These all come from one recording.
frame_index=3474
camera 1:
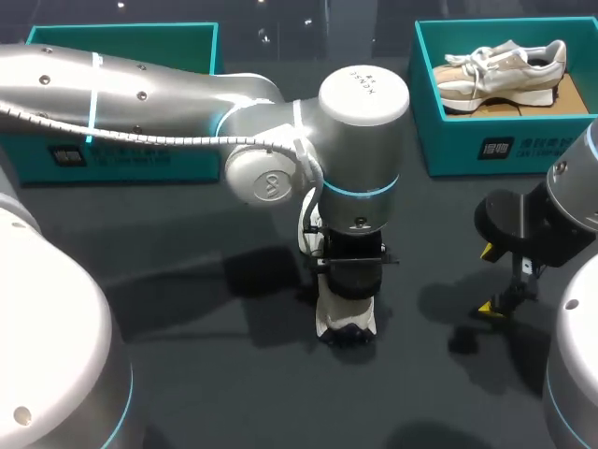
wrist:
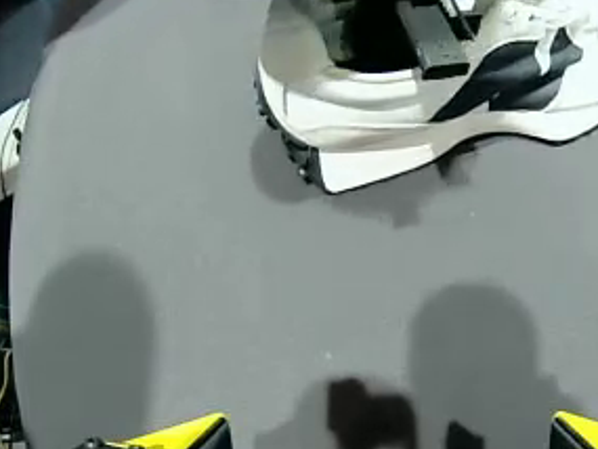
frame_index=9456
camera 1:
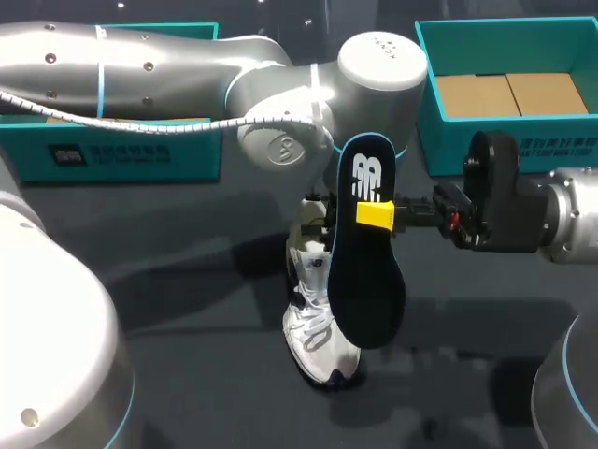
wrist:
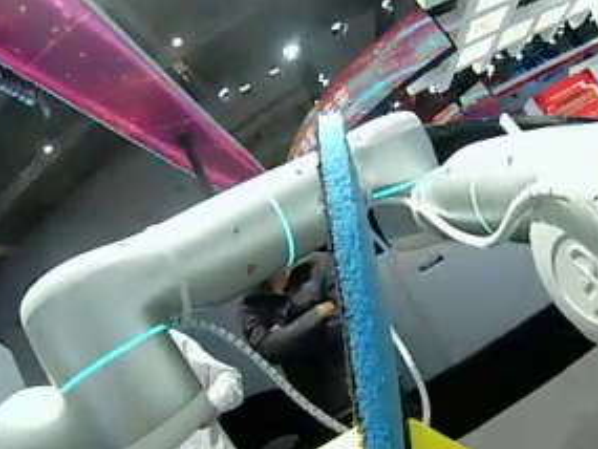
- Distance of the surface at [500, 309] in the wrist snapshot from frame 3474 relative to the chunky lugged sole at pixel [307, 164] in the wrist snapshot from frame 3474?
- 146 mm
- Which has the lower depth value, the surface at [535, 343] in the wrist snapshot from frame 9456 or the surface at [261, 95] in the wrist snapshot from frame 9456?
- the surface at [535, 343] in the wrist snapshot from frame 9456
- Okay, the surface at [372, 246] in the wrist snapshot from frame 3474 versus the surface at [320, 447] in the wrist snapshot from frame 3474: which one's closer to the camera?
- the surface at [320, 447] in the wrist snapshot from frame 3474
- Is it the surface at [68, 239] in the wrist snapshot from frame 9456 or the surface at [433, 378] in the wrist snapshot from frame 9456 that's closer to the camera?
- the surface at [433, 378] in the wrist snapshot from frame 9456
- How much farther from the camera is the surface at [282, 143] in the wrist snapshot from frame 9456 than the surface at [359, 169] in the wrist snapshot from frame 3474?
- 6753 mm
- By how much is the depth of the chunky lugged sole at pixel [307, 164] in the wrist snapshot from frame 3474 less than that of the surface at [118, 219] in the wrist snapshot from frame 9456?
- 5940 mm
